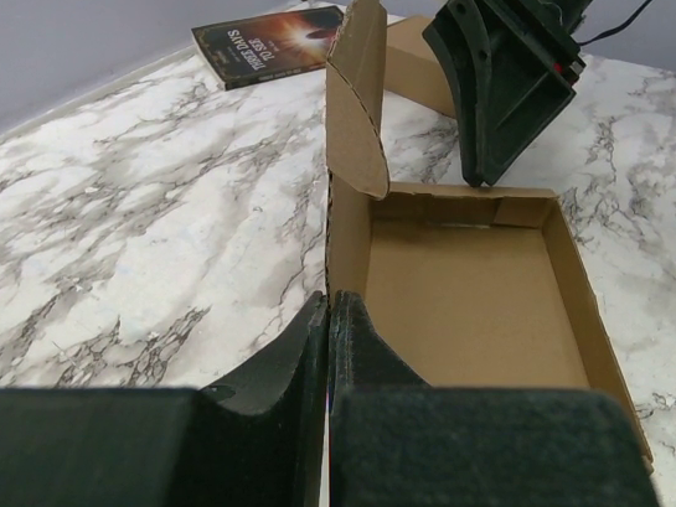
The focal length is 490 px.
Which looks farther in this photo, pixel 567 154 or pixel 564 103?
pixel 567 154

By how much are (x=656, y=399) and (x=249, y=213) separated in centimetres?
30.0

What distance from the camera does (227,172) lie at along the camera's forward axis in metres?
0.432

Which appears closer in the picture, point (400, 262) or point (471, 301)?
point (471, 301)

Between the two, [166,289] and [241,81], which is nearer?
[166,289]

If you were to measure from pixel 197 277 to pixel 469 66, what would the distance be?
0.240 metres

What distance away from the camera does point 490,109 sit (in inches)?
12.21

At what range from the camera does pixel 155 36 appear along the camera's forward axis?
62.6cm

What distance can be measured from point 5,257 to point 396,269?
287 mm

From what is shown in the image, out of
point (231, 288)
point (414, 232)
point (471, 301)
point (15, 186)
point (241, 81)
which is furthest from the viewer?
point (241, 81)

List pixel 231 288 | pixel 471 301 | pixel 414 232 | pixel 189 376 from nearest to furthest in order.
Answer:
pixel 189 376
pixel 471 301
pixel 231 288
pixel 414 232

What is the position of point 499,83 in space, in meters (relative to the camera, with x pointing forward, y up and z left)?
(0.308, 0.110, -0.105)

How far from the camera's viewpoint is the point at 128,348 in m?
0.302

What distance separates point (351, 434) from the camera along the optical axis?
0.104 ft

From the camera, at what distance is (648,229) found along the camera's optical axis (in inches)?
14.09

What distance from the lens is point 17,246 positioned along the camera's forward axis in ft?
1.228

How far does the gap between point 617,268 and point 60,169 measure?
471 mm

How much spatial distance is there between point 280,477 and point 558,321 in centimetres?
27.9

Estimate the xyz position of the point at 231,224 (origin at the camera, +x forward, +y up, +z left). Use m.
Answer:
(0.381, 0.022, 0.082)

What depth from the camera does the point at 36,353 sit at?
0.990 feet

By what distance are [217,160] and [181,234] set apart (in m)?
0.102

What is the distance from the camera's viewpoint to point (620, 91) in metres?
0.520

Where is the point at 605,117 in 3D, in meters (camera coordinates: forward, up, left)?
(0.479, 0.139, -0.273)
